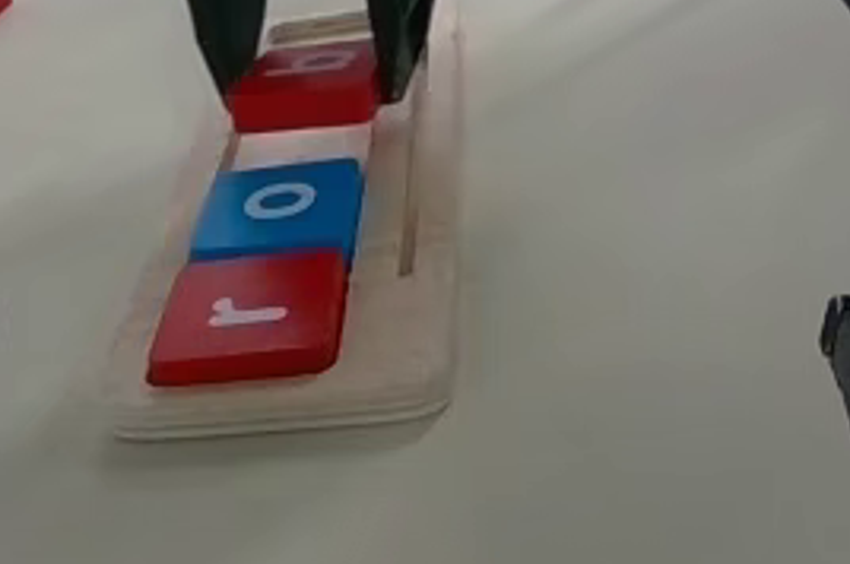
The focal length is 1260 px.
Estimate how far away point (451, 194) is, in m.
0.250
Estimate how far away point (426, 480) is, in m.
0.192
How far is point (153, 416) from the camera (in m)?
0.212
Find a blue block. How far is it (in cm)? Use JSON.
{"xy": [299, 207], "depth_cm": 24.7}
